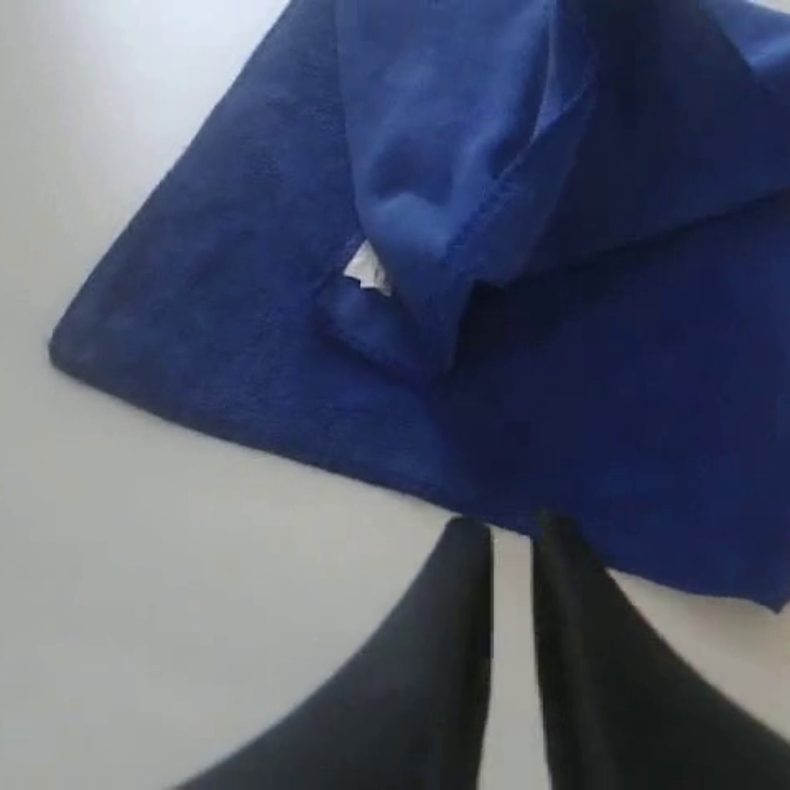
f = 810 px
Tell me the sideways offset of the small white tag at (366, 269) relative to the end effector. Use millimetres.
Left: 55 mm.
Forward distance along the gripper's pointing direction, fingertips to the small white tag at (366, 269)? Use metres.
0.21 m.
